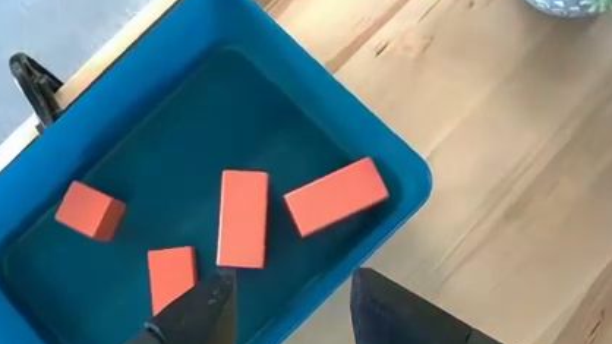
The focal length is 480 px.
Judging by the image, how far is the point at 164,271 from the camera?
0.998 feet

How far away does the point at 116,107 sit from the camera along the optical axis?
0.309m

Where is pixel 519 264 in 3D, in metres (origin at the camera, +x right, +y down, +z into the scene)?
(0.143, 0.063, 0.331)

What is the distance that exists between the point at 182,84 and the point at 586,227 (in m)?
0.297

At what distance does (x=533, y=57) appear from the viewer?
1.188 ft

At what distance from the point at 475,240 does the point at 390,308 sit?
0.886 ft

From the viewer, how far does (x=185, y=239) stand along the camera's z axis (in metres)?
0.324

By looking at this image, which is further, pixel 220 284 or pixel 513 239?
pixel 513 239

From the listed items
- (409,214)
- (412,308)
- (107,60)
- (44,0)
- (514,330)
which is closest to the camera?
(412,308)

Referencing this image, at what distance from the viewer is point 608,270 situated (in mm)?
332

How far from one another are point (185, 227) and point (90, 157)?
0.276 feet

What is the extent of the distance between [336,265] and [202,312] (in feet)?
0.821

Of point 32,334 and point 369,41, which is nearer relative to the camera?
point 32,334

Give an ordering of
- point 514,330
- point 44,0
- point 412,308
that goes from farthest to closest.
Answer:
point 44,0, point 514,330, point 412,308

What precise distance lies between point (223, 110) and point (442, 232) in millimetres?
176

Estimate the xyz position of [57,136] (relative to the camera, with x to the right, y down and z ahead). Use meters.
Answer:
(-0.154, -0.022, 0.281)

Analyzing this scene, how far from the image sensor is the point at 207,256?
1.055 feet

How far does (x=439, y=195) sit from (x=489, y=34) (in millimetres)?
125

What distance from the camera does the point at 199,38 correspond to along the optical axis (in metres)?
0.328

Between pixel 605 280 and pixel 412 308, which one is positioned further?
pixel 605 280

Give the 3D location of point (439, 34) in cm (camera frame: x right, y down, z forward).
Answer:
(9.6, -9.9, 36.4)

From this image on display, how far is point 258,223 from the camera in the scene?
0.296 m

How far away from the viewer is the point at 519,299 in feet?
1.068
